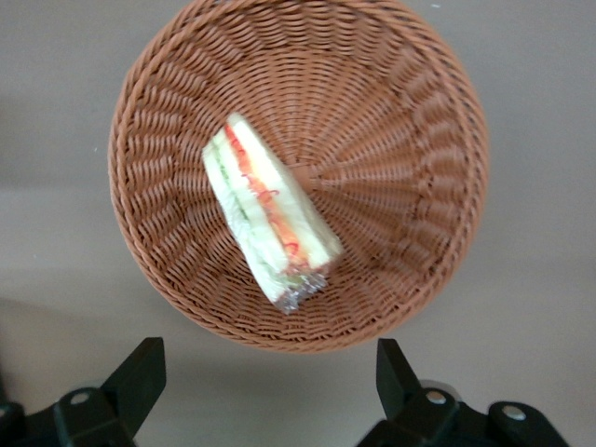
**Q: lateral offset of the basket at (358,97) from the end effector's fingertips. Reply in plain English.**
Approximately 6.1 centimeters to the right.

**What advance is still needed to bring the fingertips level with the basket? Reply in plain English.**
Around 15.7 centimeters forward.

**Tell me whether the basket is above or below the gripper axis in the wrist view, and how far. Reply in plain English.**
Jog 13.6 centimeters up.

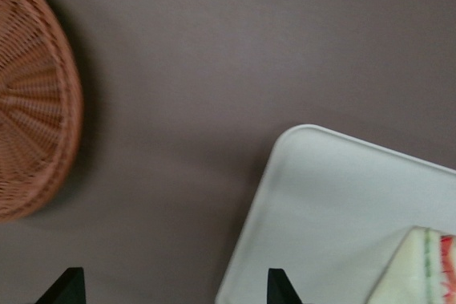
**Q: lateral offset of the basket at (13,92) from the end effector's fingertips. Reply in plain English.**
Approximately 20.3 centimeters to the left.

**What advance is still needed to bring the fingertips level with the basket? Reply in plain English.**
Around 21.3 centimeters forward.

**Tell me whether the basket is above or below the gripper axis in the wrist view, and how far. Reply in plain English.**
Jog 11.0 centimeters up.

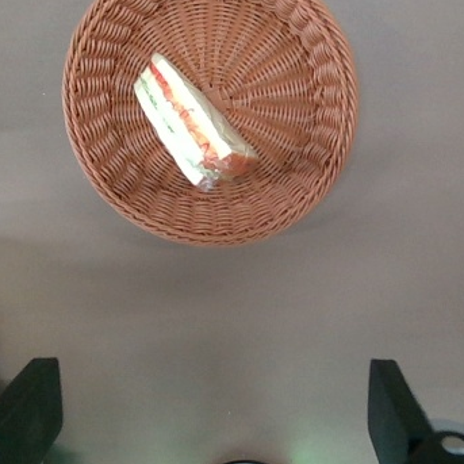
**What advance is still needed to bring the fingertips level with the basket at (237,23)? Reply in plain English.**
Around 40.3 centimeters forward.

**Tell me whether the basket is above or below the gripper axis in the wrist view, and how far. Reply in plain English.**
Jog 16.7 centimeters up.

